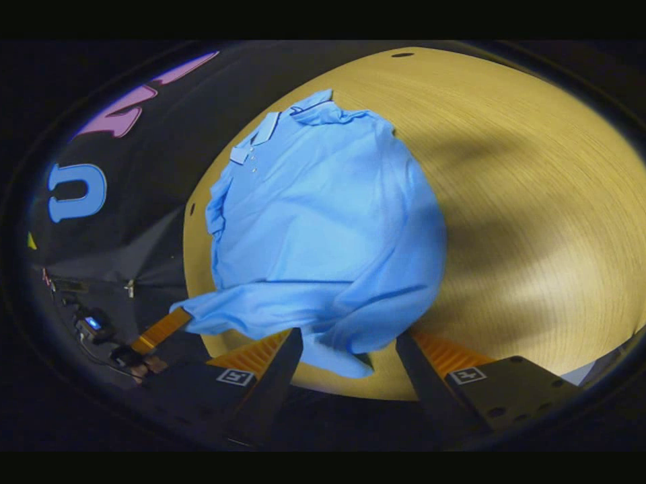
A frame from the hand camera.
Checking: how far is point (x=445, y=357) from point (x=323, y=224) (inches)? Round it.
Measured point to point, point (x=445, y=357) and point (x=323, y=224) are 7 in apart.

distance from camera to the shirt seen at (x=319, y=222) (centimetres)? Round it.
The z-distance from the camera to the shirt seen at (x=319, y=222) is 22 cm.

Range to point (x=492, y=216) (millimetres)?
The estimated depth of point (x=492, y=216) from the camera is 122 mm.

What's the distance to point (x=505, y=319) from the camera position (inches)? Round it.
Looking through the camera, point (x=505, y=319) is about 4 in away.

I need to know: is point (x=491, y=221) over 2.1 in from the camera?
yes

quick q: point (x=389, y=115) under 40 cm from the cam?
yes

